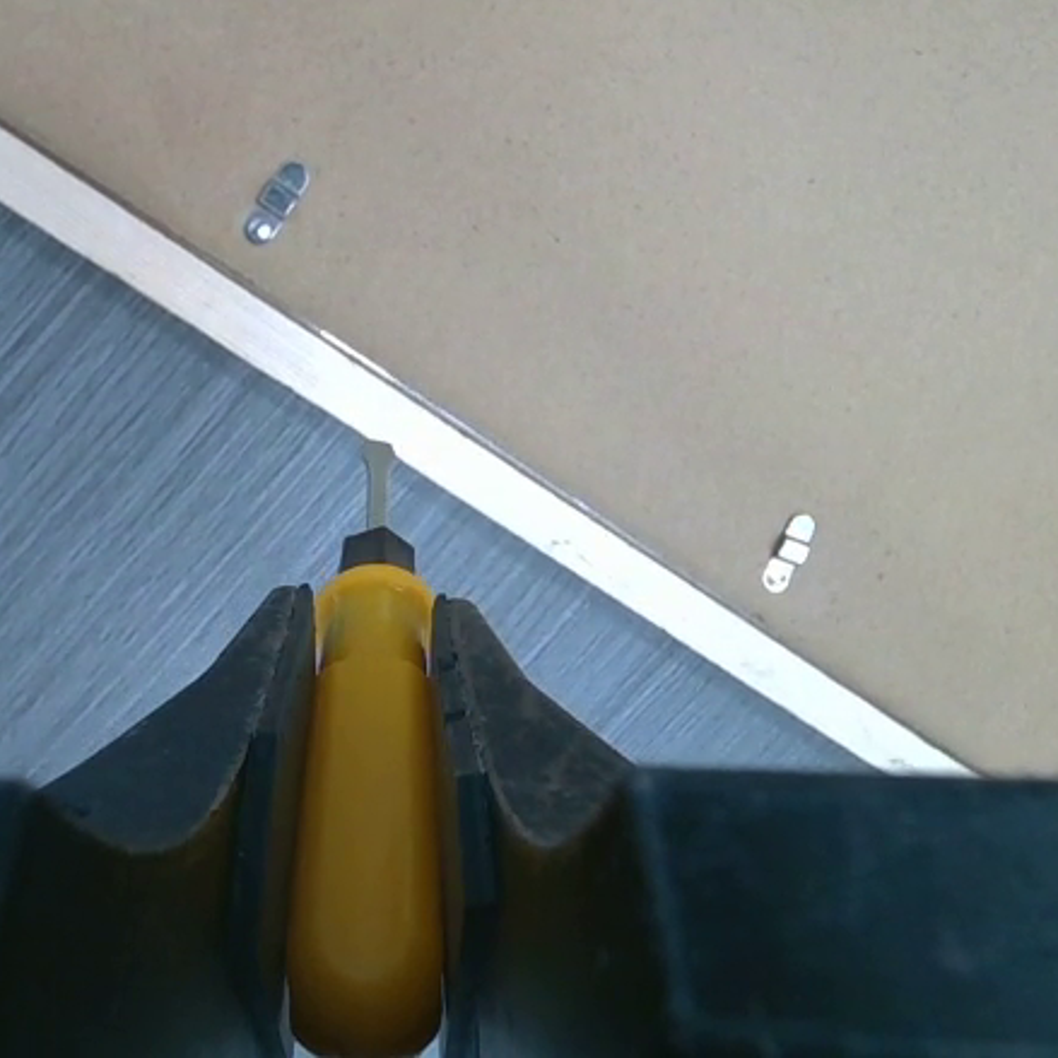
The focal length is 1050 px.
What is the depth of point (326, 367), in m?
0.273
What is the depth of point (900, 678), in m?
0.309
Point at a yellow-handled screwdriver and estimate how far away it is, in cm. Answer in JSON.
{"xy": [365, 955], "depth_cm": 8.5}
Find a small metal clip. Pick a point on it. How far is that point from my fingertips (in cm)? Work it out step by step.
Where the fingertips would meet: pixel (365, 611), depth ~ 14.9 cm
Small metal clip: pixel (287, 184), depth ~ 26.1 cm
Ahead = object depth - fingertip depth = 26.1 - 14.9 = 11.2 cm
Right of the fingertips ~ -2.1 cm
Down from the fingertips ~ -9.4 cm
Total distance = sqrt(ahead**2 + right**2 + down**2) = sqrt(11.2**2 + (-2.1)**2 + (-9.4)**2) = 14.8 cm
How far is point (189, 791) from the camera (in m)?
0.078
